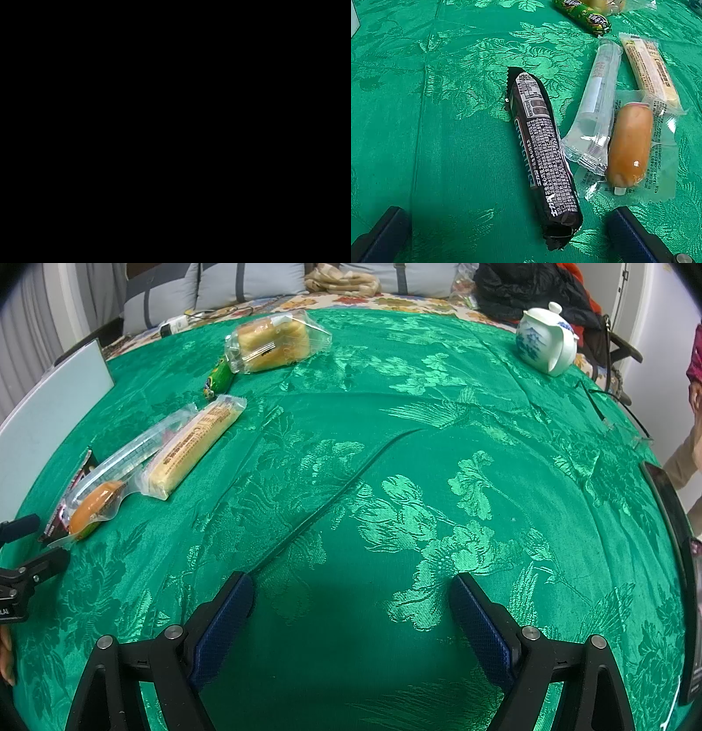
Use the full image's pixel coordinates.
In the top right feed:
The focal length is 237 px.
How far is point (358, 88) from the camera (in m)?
0.174
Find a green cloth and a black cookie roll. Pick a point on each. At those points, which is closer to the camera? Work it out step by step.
Green cloth: at (435, 146), depth ≈ 13.8 cm
Black cookie roll: at (542, 158), depth ≈ 11.1 cm
Compare the depths: 11.1 < 13.8
Closer: black cookie roll
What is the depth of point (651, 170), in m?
0.125
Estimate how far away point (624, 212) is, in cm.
9.8
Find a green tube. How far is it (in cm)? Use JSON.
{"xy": [582, 14], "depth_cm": 21.9}
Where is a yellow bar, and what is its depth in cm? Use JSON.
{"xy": [649, 69], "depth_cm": 16.1}
